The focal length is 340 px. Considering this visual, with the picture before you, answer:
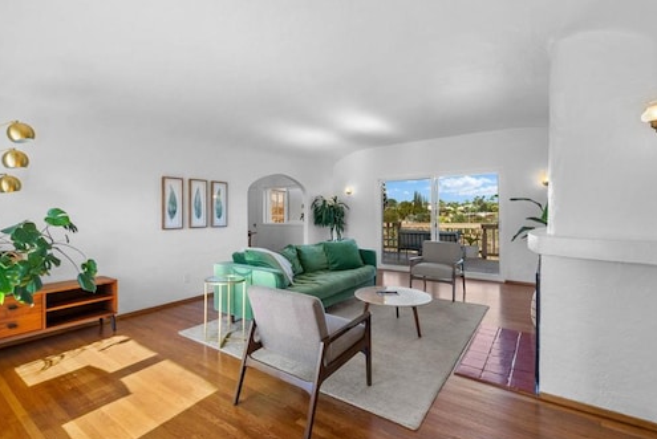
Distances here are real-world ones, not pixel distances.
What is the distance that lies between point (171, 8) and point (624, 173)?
301cm

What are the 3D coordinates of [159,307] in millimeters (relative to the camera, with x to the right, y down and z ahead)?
(-2295, 1176, 4371)

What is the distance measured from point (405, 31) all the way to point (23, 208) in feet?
12.9

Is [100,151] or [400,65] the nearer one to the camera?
[400,65]

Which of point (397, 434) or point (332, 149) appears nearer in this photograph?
point (397, 434)

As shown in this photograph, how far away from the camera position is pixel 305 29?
227 cm

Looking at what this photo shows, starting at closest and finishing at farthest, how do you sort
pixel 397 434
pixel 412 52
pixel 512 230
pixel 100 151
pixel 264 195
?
pixel 397 434 < pixel 412 52 < pixel 100 151 < pixel 512 230 < pixel 264 195

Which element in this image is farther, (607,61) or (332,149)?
(332,149)

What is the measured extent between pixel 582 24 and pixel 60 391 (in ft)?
14.4

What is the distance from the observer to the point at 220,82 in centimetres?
303

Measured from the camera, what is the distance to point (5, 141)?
303cm

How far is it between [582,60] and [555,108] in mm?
327

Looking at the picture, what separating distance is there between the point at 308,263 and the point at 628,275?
10.0 feet

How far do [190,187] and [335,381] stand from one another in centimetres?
350

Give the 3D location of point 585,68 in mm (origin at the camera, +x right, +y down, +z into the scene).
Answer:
(1719, -1034, 2496)

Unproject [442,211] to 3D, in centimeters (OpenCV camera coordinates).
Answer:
(214, -17, 689)

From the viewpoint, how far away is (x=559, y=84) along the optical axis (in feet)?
8.53

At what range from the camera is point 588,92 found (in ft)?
8.13

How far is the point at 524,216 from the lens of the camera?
241 inches

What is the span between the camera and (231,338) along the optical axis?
335 centimetres

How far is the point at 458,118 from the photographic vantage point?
16.3 ft

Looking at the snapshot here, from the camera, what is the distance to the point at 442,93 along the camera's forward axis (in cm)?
381

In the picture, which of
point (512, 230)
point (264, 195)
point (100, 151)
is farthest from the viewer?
point (264, 195)
